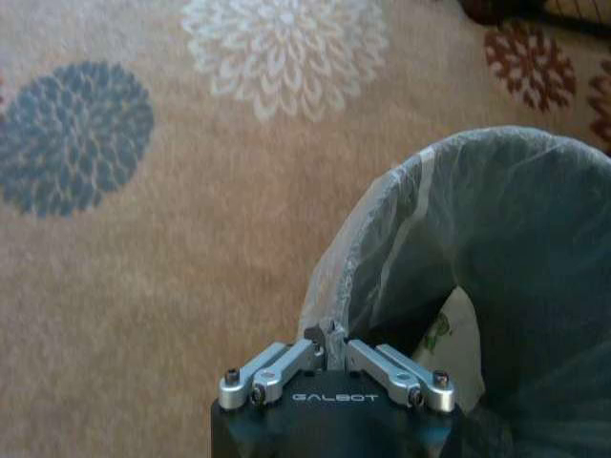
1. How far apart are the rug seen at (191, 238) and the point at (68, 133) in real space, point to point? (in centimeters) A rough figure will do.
28 centimeters
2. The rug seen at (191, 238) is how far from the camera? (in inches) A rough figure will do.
20 inches
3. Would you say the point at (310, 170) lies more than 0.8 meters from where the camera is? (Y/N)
N
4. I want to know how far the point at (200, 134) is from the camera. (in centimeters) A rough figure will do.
58 centimeters
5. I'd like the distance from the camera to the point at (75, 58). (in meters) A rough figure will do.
0.60 meters
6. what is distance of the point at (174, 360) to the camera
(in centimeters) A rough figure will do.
45 centimeters
